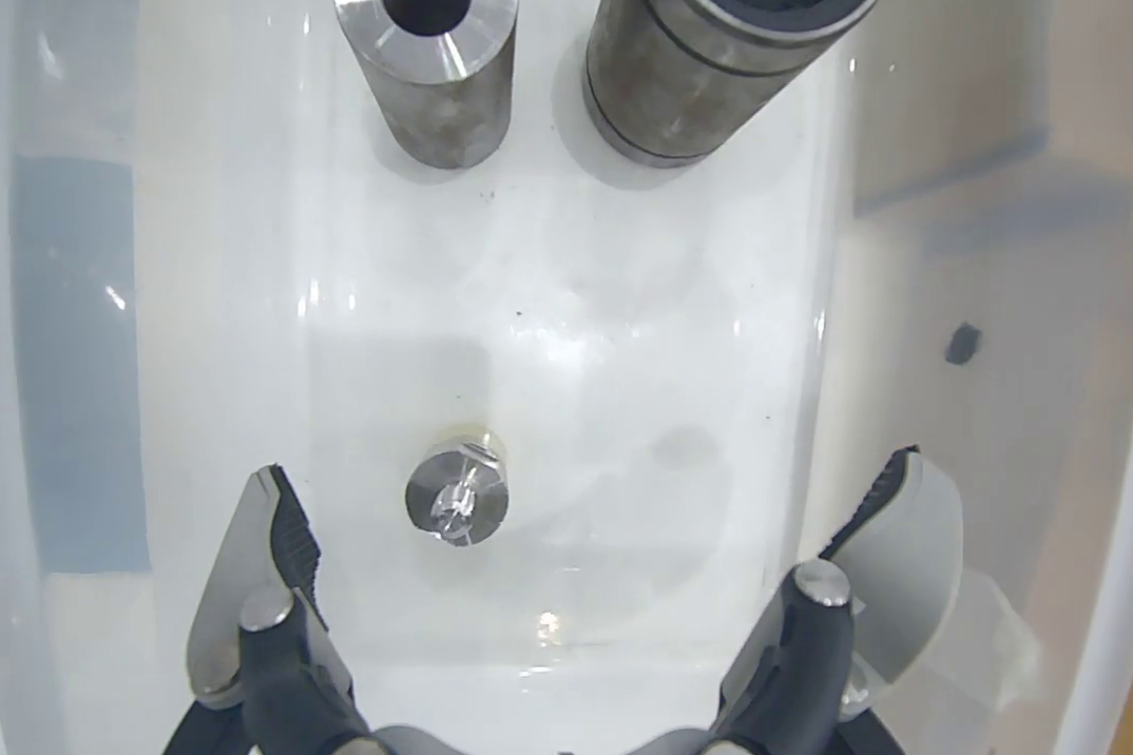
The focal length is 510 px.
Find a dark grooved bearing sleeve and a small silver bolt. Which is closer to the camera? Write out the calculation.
Dark grooved bearing sleeve: at (731, 25), depth ≈ 8.8 cm
Small silver bolt: at (456, 501), depth ≈ 11.7 cm
Comparison: 8.8 < 11.7
Closer: dark grooved bearing sleeve
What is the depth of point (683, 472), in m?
0.177
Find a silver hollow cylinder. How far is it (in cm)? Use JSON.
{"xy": [428, 35], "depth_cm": 10.9}
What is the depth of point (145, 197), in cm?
14.3
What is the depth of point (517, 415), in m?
0.167
